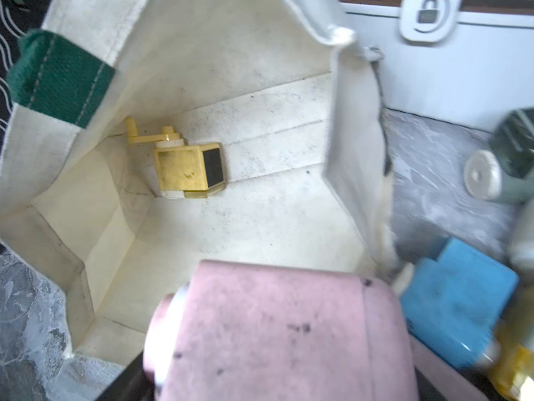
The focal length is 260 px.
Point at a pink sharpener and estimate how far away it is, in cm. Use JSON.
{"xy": [282, 356], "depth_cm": 6.1}
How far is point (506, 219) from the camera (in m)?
0.265
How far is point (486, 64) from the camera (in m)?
0.268
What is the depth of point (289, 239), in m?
0.298
